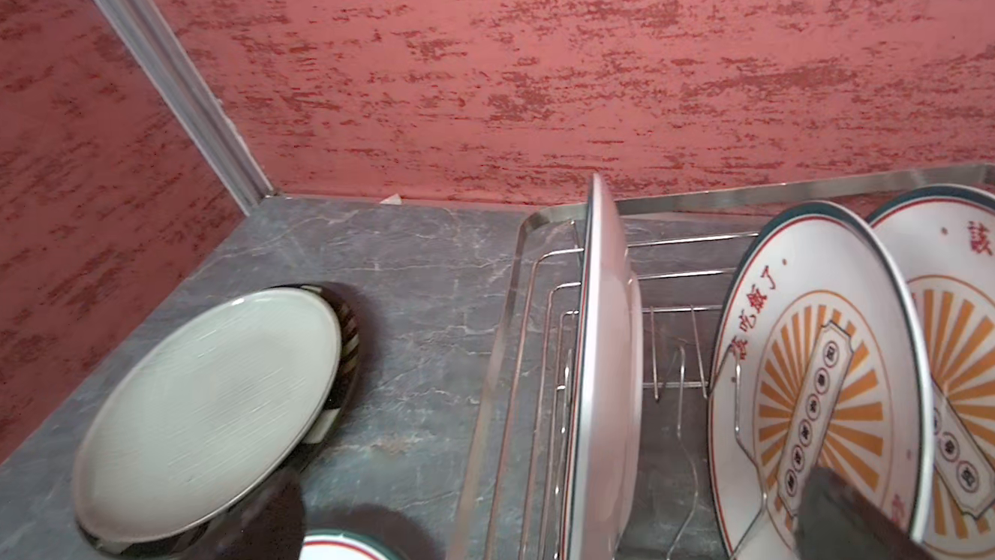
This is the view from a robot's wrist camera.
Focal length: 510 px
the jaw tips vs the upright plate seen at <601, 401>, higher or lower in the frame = lower
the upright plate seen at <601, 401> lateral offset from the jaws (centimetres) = right by 2.0
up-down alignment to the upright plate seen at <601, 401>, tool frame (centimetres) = down by 3.4
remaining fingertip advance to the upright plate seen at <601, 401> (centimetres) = 5.6
